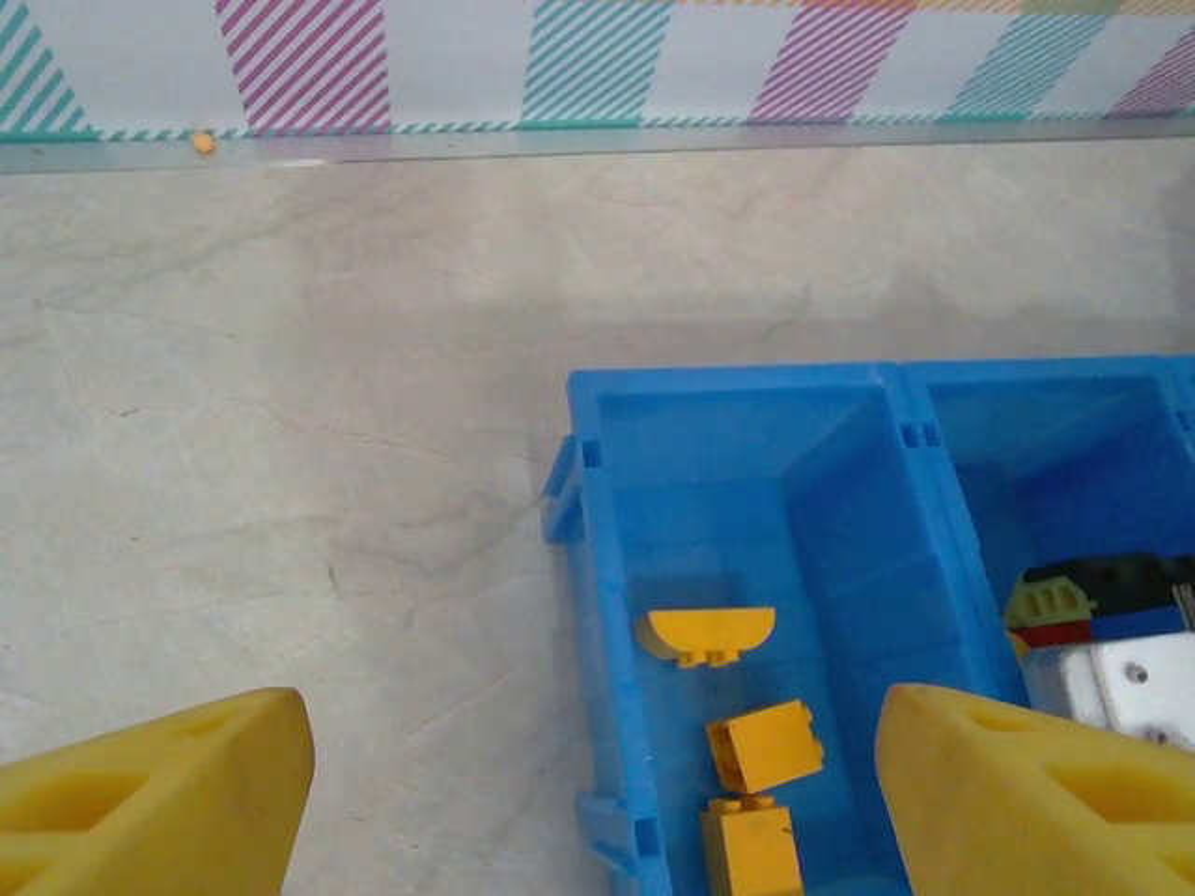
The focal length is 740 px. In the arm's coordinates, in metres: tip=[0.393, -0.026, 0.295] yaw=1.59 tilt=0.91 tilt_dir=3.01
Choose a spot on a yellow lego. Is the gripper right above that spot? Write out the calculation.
Yellow lego: pixel (766, 747)
Spot straight below the gripper: (475, 779)
Error right in the image ≈ 0.127 m
Error up in the image ≈ 0.012 m
Image right, in the arm's axes = (cos(yaw), sin(yaw)) = (cos(1.59), sin(1.59)) = (-0.019, 1.000)
Image up, in the arm's axes = (-sin(yaw), cos(yaw)) = (-1.000, -0.019)
Move = error right * image right + error up * image up = 0.127 * (-0.019, 1.000) + 0.012 * (-1.000, -0.019) = (-0.014, 0.127) m
Goal = tip + move = (0.393, -0.026) + (-0.014, 0.127) = (0.379, 0.101) m
Length of the move = sqrt((-0.014)^2 + 0.127^2) = 0.128 m
Lined up (within 0.02 m)? 0.128 >= 0.02, so no
